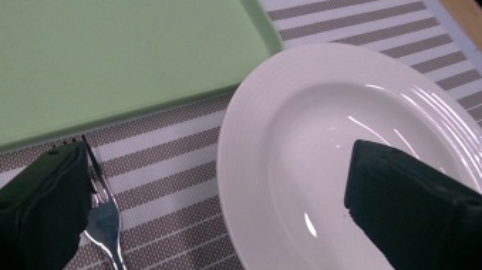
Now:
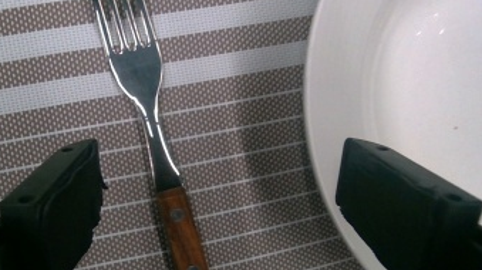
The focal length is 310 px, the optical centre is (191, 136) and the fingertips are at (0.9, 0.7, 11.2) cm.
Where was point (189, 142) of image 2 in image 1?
out of view
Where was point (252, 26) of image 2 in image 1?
[182, 172]
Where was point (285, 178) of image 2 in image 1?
out of view
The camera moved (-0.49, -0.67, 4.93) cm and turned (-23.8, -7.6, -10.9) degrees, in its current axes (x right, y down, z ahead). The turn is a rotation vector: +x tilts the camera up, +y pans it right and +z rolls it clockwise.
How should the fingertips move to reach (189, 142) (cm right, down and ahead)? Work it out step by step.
Same point in image 1: out of view, so can't triangulate
Depth ≈ 14.8 cm
Right of the camera = (x − centre x) × depth / focal length = (189 − 191) × 14.8 / 310 = -0.1 cm
Down from the camera = (y − centre y) × depth / focal length = (142 − 136) × 14.8 / 310 = 0.3 cm
Offset = (right, down, depth) − fingertips = (-0.1, 0.3, 14.8) − (0.9, 0.7, 11.2) = (-1.0, -0.4, 3.6) cm
Is that point where the fingertips would close? no
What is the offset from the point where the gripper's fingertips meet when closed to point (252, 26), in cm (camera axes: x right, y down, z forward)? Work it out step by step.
Same point in image 1: (182, 172)
Lens distortion: small
With the camera's turn undone = (182, 172) rotated by (23.8, 7.6, 10.9) degrees = (230, 42)
Disparity in x = 230 − 252 = -22 px
Pixels from centre = 230 − 191 = 39 px
Depth = (focal length × move right − pixels from centre × move ahead) / disparity = (310 × (-0.49) − 39 × 4.93) / (-22) = (-151.9 − 192.27) / (-22) = -344.17 / (-22) = 15.6 cm
Right of the camera = (x − centre x) × depth / focal length = (252 − 191) × 15.6 / 310 = 3.1 cm
Down from the camera = (y − centre y) × depth / focal length = (26 − 136) × 15.6 / 310 = -5.5 cm
Offset = (right, down, depth) − fingertips = (3.1, -5.5, 15.6) − (0.9, 0.7, 11.2) = (2.2, -6.2, 4.4) cm
Is that point where the fingertips would close? no
